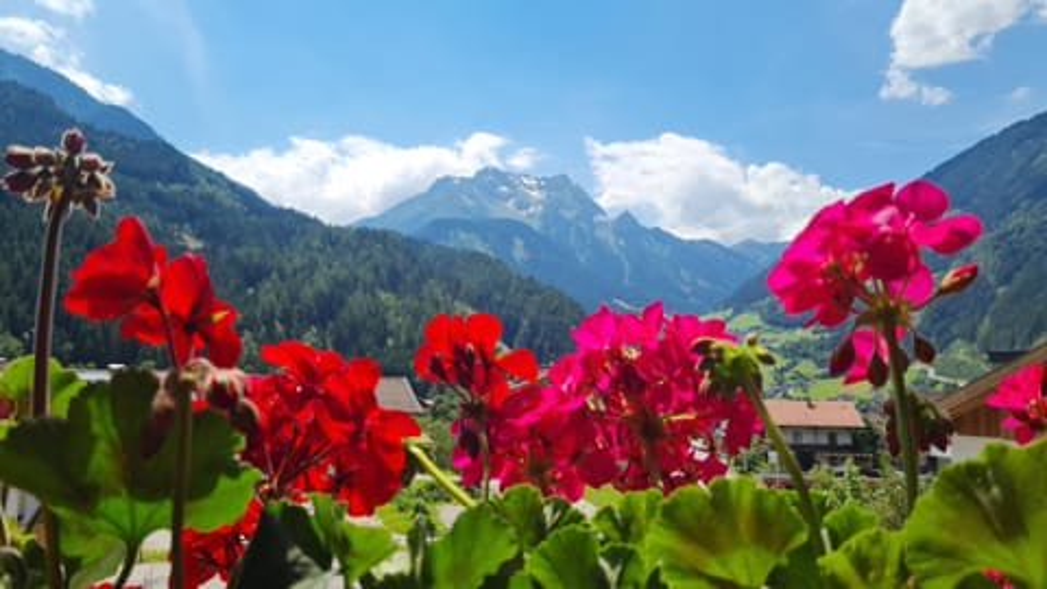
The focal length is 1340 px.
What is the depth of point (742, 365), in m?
0.81
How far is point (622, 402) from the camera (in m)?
0.83
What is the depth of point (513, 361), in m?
0.82
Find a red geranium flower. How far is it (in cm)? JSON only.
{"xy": [326, 428], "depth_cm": 81.2}
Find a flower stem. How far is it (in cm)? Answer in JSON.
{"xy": [901, 415], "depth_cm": 80.9}
